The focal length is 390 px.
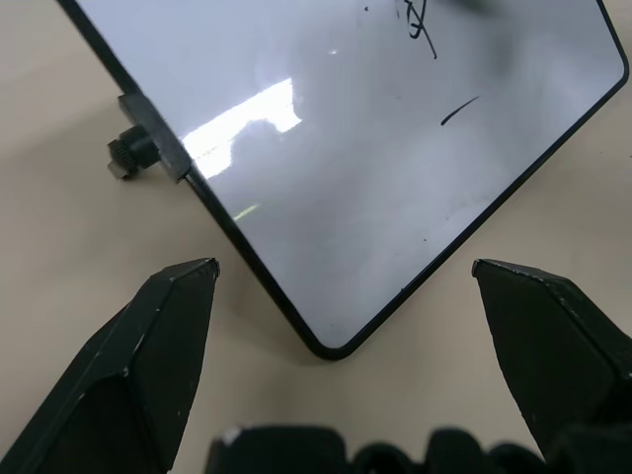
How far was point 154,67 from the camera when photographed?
118mm

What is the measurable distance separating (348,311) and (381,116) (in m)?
0.08

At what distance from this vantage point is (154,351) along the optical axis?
0.07 m

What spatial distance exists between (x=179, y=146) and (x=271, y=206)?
35 millimetres

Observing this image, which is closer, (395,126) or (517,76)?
(395,126)

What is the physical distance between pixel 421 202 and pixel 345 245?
41 millimetres

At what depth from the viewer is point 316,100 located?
14.3 cm

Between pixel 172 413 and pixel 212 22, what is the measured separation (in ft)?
0.39

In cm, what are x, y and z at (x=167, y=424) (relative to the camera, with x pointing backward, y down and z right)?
(-6.9, 3.4, -2.7)

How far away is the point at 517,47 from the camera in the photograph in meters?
0.20

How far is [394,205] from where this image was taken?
0.16 metres

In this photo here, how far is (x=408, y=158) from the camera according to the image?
0.16 m

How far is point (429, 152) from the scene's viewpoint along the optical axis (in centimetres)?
16.6

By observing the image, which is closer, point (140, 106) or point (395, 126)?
point (140, 106)

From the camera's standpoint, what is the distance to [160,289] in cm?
7.4

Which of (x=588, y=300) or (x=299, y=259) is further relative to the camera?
(x=299, y=259)

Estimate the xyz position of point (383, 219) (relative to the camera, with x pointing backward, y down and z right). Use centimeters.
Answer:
(-15.3, -0.7, 2.6)

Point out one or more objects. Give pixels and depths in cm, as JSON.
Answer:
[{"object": "dash", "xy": [458, 110], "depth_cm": 17.5}]
